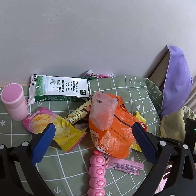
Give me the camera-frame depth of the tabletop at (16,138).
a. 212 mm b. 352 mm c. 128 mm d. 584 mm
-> c. 128 mm
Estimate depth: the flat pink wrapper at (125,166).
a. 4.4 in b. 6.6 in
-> b. 6.6 in
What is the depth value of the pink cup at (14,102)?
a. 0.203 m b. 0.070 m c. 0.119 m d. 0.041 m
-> c. 0.119 m
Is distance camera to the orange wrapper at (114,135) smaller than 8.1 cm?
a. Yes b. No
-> b. No
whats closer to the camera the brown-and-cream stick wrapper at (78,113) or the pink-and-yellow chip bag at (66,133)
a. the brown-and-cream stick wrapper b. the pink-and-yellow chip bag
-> b. the pink-and-yellow chip bag
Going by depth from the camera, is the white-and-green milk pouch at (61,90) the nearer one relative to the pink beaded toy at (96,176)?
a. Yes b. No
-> b. No
